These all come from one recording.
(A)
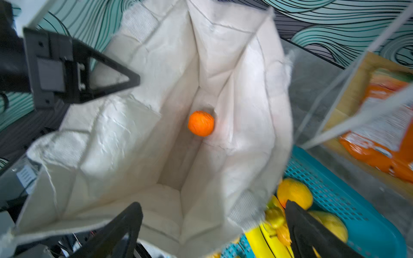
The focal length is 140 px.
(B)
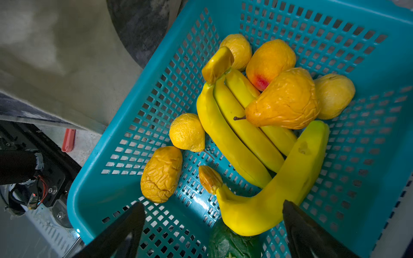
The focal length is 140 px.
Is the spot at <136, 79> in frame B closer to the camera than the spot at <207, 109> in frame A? Yes
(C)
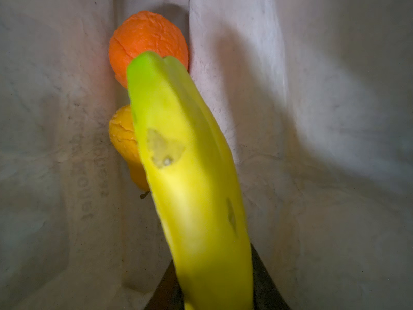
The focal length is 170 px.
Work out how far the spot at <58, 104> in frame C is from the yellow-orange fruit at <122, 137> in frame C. 4.4cm
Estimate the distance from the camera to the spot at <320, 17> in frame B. 16.8cm
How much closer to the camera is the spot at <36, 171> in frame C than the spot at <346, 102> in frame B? 6.2cm
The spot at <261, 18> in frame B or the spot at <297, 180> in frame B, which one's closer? The spot at <297, 180> in frame B
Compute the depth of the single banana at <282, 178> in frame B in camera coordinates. 14.9cm
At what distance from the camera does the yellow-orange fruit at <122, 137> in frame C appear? 14.6cm
